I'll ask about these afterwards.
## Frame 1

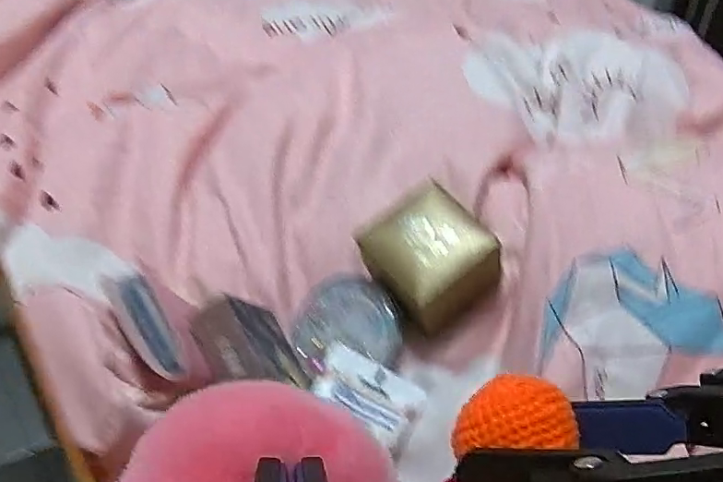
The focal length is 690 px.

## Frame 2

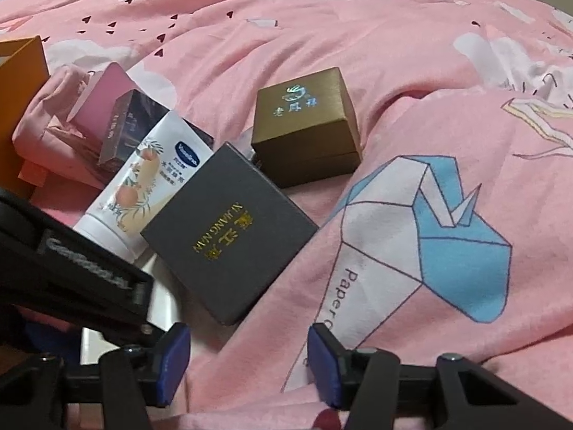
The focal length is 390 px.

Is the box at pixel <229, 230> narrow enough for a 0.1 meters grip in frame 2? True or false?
true
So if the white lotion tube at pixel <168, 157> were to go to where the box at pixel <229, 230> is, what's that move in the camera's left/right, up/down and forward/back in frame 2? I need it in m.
right by 0.041 meters, down by 0.047 meters, back by 0.034 meters
